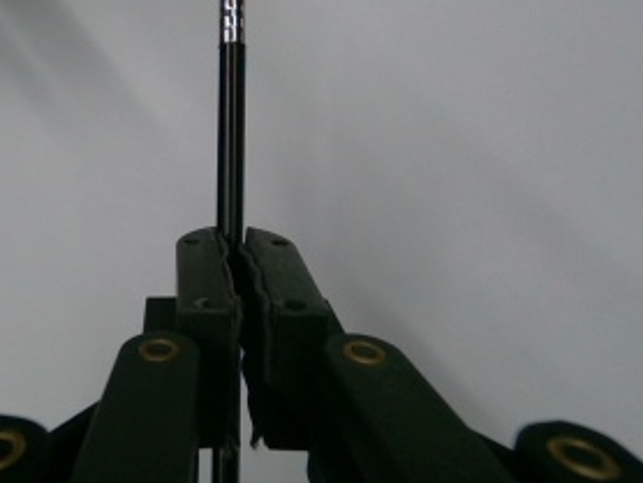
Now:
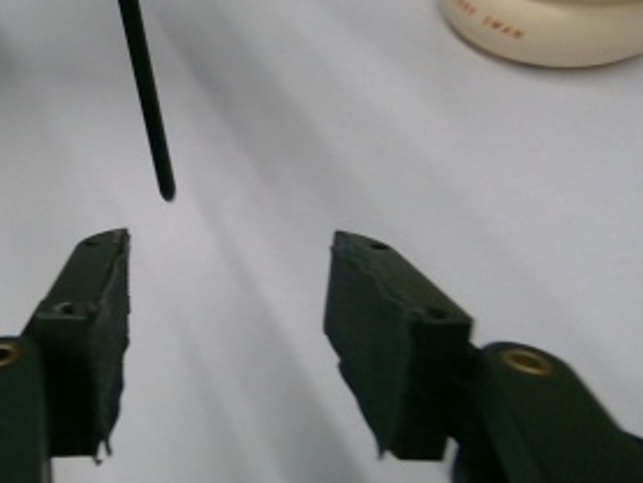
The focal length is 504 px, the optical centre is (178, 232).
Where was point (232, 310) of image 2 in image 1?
[146, 138]
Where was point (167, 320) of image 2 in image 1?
[90, 158]
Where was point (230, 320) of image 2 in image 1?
[146, 146]
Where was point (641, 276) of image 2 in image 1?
[481, 38]
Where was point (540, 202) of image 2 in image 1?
out of view
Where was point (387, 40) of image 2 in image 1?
out of view
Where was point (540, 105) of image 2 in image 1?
out of view
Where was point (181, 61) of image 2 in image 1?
out of view
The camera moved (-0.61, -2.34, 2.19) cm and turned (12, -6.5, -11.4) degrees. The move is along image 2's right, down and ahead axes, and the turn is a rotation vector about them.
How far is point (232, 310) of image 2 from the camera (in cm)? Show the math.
Same point in image 1: (146, 138)
Lens distortion: small
With the camera's turn undone = (146, 138) rotated by (-12, 6.5, 11.4) degrees = (212, 245)
Disparity in y = 245 − 310 = -65 px
Pixels from centre = 245 − 232 = 13 px
Depth = (focal length × move down − pixels from centre × move ahead) / disparity = (504 × (-2.34) − 13 × 2.19) / (-65) = (-1179.36 − 28.47) / (-65) = -1207.83 / (-65) = 18.6 cm
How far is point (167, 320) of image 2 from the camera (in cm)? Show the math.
Same point in image 1: (90, 158)
Lens distortion: small
With the camera's turn undone = (90, 158) rotated by (-12, 6.5, 11.4) degrees = (154, 254)
Disparity in y = 254 − 320 = -66 px
Pixels from centre = 254 − 232 = 22 px
Depth = (focal length × move down − pixels from centre × move ahead) / disparity = (504 × (-2.34) − 22 × 2.19) / (-66) = (-1179.36 − 48.18) / (-66) = -1227.54 / (-66) = 18.6 cm
